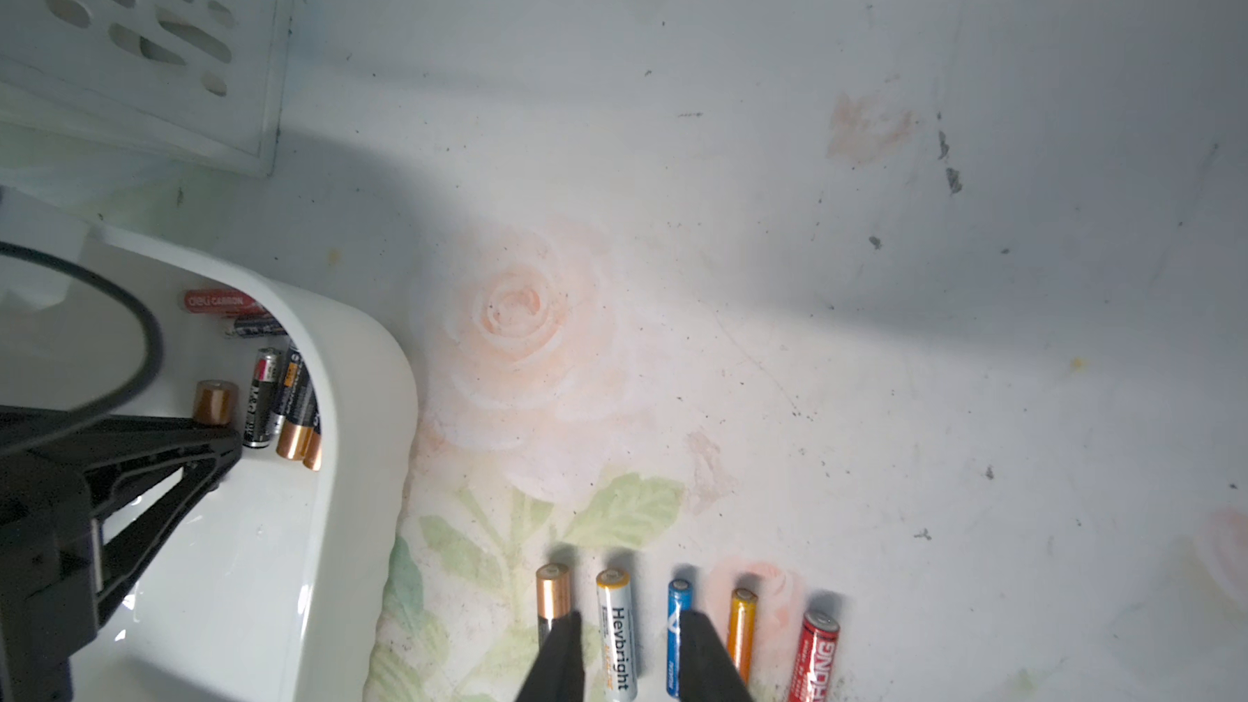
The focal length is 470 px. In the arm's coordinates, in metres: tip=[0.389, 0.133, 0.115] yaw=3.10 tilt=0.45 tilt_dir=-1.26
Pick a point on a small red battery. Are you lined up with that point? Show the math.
Small red battery: pixel (815, 659)
Where the gripper would land: (658, 480)
Gap right in the picture ~ 0.061 m
Gap up in the picture ~ -0.058 m
Picture right, in the arm's axes = (cos(yaw), sin(yaw)) = (cos(3.10), sin(3.10)) = (-0.999, 0.042)
Picture up, in the arm's axes = (-sin(yaw), cos(yaw)) = (-0.042, -0.999)
Move = gap right * picture right + gap up * picture up = 0.061 * (-0.999, 0.042) + (-0.058) * (-0.042, -0.999) = (-0.059, 0.061) m
Target = tip + move = (0.389, 0.133) + (-0.059, 0.061) = (0.330, 0.194) m
Length of the move = sqrt((-0.059)**2 + 0.061**2) = 0.085 m
Lined up (within 0.02 m)? 0.085 >= 0.02, so no
